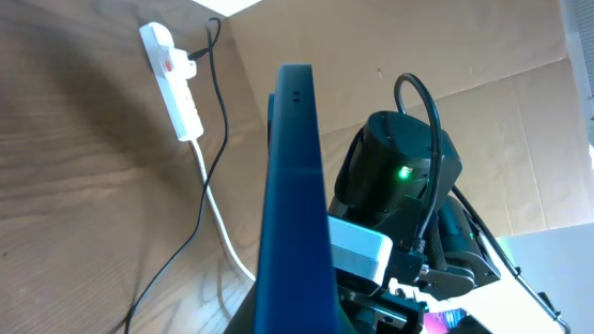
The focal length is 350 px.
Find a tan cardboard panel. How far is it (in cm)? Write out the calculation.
Location: (496, 88)
Edge pixels: (502, 81), (539, 230)
Size in pixels = √((539 − 502)² + (230 − 81)²) = 154 px
True size ≈ 39.1 cm
Depth = focal length × true size / size in pixels = 350 × 39.1 / 154 = 88.9 cm
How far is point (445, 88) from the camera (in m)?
0.861
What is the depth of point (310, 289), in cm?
6.4
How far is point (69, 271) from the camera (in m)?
0.358
